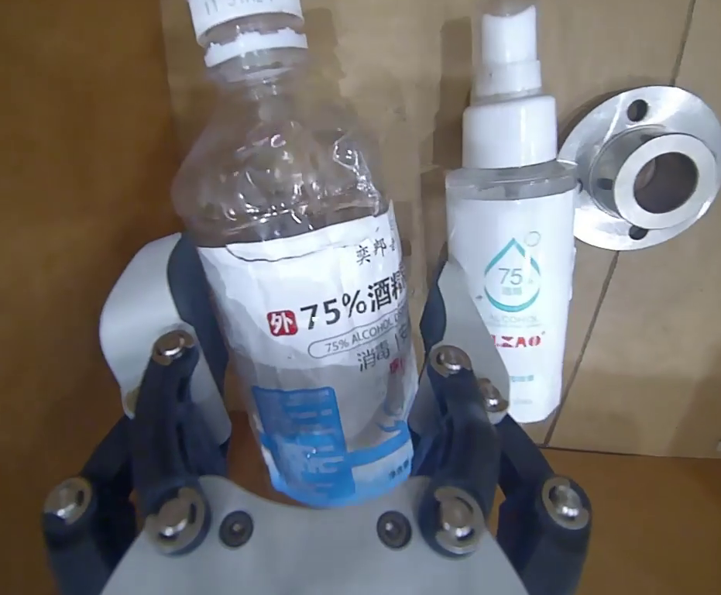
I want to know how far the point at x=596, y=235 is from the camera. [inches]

5.8 in from the camera.

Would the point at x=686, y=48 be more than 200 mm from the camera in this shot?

no

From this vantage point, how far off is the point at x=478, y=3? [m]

That's 0.115 m.

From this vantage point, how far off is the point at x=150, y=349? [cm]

It's about 9.0 cm away.

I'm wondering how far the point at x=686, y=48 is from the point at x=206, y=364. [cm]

Best guess: 17.9 cm.

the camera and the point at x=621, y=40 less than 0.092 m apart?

no

